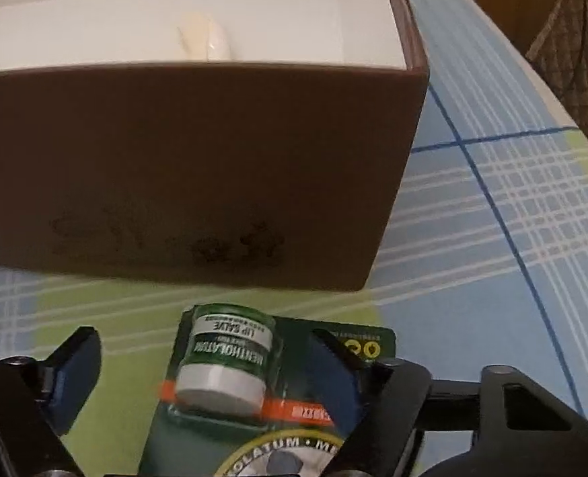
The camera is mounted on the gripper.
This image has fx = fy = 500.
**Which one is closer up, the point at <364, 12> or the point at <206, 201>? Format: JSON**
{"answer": "point at <206, 201>"}

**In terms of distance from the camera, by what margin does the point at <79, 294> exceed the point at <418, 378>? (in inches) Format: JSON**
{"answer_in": 4.7}

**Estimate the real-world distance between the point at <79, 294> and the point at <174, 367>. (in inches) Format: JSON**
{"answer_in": 2.3}

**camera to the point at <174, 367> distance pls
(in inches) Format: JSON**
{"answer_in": 7.6}

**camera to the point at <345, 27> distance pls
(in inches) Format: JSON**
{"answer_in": 11.3}

